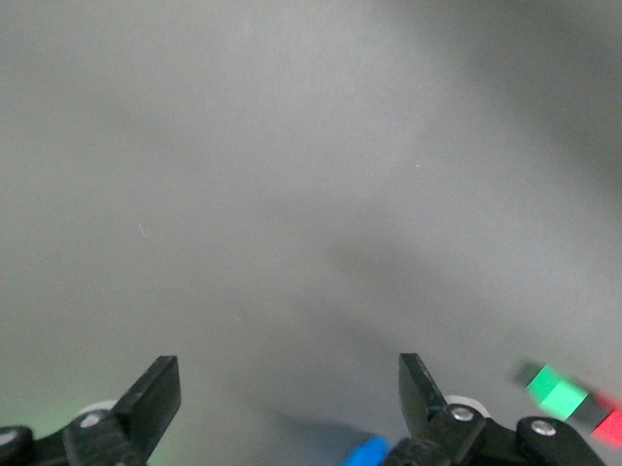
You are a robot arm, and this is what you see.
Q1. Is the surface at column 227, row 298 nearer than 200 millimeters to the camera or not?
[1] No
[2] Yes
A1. 1

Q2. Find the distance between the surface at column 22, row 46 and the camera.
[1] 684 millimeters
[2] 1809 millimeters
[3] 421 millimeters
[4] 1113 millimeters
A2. 3

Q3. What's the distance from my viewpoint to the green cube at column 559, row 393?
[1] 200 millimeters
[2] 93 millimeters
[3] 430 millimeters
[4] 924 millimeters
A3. 3

